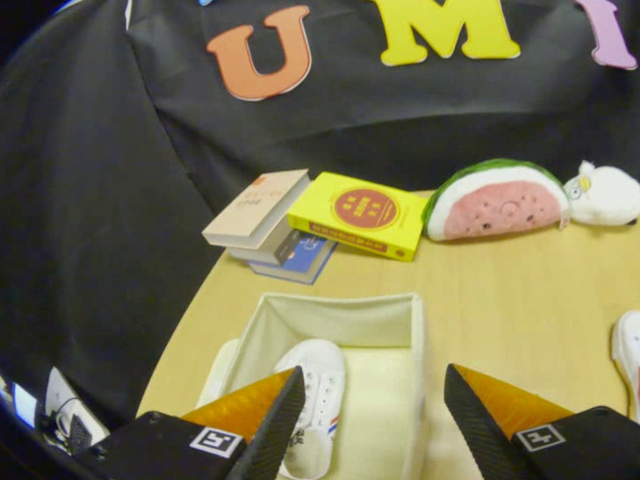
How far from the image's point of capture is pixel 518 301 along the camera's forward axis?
0.381 m

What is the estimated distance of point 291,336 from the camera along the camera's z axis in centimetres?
41.5

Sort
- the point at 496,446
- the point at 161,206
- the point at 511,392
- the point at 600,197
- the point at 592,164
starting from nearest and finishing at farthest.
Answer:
the point at 496,446 < the point at 511,392 < the point at 600,197 < the point at 592,164 < the point at 161,206

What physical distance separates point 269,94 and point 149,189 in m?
0.543

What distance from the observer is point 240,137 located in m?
0.894

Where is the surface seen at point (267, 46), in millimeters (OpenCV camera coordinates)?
(-198, -650, 660)

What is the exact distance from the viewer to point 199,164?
99.6 centimetres

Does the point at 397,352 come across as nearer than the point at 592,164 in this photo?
Yes

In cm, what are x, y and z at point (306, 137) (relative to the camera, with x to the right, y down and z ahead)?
(-5.0, -35.1, 82.2)

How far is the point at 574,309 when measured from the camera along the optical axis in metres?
0.314

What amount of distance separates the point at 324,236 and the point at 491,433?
1.793ft

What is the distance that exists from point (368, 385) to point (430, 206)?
1.316ft

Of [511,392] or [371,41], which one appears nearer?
[511,392]

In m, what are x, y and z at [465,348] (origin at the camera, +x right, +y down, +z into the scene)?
(0.205, 0.185, 0.358)

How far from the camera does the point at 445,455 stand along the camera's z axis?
234 millimetres

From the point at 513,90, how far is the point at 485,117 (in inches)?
4.84

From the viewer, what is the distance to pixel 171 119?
0.873m

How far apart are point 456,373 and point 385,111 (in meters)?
0.752

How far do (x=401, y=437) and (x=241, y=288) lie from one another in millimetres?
537

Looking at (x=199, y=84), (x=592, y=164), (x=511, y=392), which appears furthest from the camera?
(x=199, y=84)

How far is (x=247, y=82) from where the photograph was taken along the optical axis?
75.5 cm

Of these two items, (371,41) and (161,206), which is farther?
(161,206)

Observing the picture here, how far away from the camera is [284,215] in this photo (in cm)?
65.6
